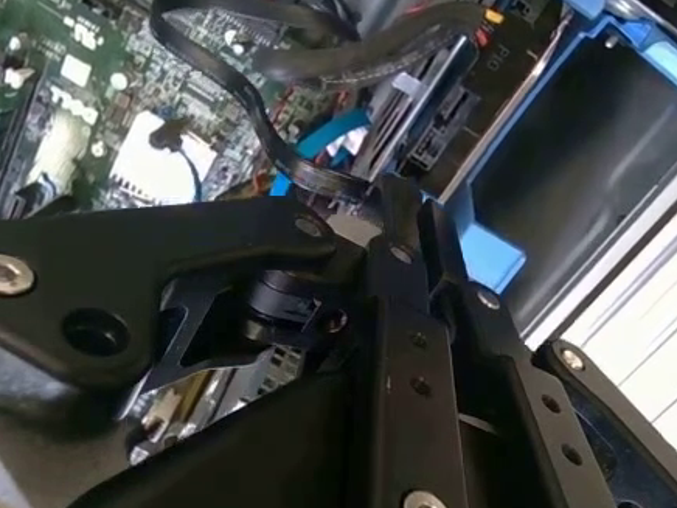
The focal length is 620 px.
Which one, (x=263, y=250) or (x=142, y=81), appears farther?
(x=142, y=81)

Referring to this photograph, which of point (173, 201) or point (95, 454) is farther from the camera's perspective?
point (173, 201)

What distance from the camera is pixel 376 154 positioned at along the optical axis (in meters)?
0.203

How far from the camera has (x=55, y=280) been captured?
0.252 ft

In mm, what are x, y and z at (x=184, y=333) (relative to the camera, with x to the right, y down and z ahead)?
(-24, 12, 97)

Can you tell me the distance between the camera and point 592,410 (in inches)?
4.21

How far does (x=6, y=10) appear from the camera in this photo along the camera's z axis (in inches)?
12.47

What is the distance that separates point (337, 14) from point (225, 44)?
5.8cm

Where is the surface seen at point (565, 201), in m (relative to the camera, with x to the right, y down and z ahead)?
(0.084, -0.019, 0.220)

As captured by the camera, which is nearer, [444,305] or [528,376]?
[528,376]

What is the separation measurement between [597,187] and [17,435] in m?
0.186

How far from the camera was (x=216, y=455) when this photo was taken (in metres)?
0.071

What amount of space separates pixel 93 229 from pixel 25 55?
0.940 ft

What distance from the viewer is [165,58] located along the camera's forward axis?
12.39 inches

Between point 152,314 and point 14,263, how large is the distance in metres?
0.017

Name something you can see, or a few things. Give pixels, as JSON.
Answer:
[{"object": "black flat disk wire", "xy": [225, 0]}]

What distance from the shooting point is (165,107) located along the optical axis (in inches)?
12.80

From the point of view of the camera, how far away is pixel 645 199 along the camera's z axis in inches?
6.69
